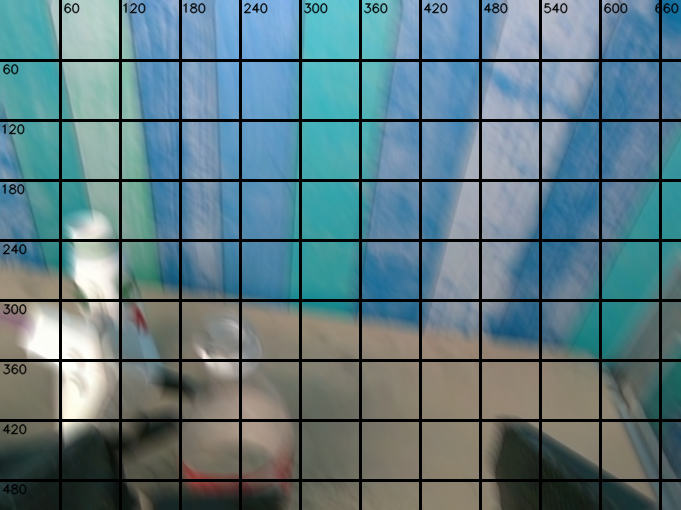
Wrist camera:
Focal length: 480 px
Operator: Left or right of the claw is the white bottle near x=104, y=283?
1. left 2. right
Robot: 1
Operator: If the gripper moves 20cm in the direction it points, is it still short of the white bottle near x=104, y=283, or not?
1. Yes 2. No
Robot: 1
